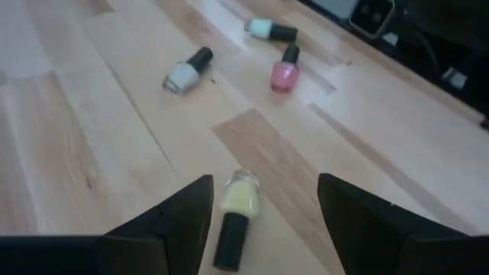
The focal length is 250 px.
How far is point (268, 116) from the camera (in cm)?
22.6
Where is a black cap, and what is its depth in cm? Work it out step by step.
Position in the image: (233, 229)
Edge pixels: (219, 239), (243, 244)
Apparent size = √((243 − 219)² + (244 − 239)²) = 25 px
Physical size ≈ 1.5 cm
Depth = focal length × physical size ÷ apparent size = 250 × 1.5 ÷ 25 = 15.0 cm
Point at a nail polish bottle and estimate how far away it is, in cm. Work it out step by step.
Position in the image: (182, 79)
Edge pixels: (180, 62), (198, 80)
Apparent size = √((198 − 180)² + (80 − 62)²) = 25 px
Physical size ≈ 2.4 cm
Depth = focal length × physical size ÷ apparent size = 250 × 2.4 ÷ 25 = 24.0 cm
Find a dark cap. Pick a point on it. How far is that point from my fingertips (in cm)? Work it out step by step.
Where the fingertips would meet: pixel (269, 183), depth ≈ 11.0 cm
Dark cap: pixel (283, 33), depth ≈ 28.6 cm
Ahead = object depth − fingertip depth = 28.6 − 11.0 = 17.6 cm
Right of the fingertips ≈ 3.3 cm
Down from the fingertips ≈ -14.3 cm
Total distance = √(ahead² + right² + down²) = √(17.6² + 3.3² + (-14.3)²) = 22.9 cm
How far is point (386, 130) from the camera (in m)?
0.226
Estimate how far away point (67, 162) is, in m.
0.184
